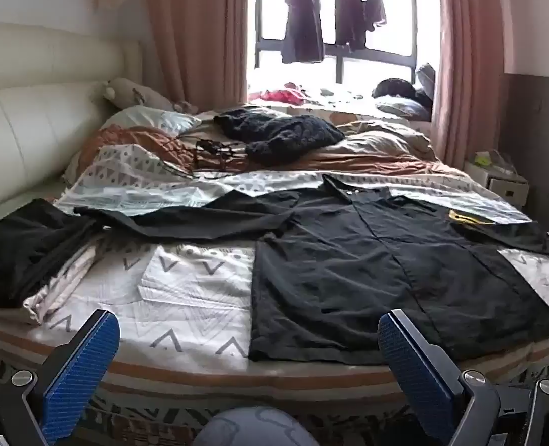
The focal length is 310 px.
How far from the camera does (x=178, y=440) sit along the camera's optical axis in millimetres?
353

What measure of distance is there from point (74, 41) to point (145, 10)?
71.8 cm

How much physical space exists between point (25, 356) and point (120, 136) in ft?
3.137

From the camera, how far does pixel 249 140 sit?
52.19 inches

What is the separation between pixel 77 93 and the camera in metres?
1.059

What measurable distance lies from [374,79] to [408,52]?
1.575ft

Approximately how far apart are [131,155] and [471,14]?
220.9cm

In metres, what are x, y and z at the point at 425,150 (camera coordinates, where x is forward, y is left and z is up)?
(1.431, -0.790, 0.369)

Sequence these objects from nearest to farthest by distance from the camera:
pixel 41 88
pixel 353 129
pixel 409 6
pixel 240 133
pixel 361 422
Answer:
pixel 361 422
pixel 41 88
pixel 240 133
pixel 353 129
pixel 409 6

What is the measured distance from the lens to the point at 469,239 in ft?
2.153

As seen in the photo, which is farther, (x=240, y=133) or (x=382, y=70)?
(x=382, y=70)

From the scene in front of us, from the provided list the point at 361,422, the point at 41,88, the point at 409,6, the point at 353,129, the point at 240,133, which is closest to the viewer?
the point at 361,422

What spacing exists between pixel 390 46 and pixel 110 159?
2658 millimetres

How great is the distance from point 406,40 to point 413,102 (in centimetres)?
106.3

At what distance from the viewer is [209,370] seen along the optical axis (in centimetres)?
30.3

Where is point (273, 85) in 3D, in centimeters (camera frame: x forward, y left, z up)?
(220.3, -0.6, 105.8)

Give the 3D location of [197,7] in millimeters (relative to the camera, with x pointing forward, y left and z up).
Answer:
(1472, 427, 1296)

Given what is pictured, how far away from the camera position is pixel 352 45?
2.080 metres

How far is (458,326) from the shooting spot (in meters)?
0.371

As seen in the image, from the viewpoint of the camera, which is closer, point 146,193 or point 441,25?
point 146,193

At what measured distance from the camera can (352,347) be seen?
0.342 metres

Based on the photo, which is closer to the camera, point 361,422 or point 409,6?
point 361,422

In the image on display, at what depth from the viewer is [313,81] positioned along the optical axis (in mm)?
2497
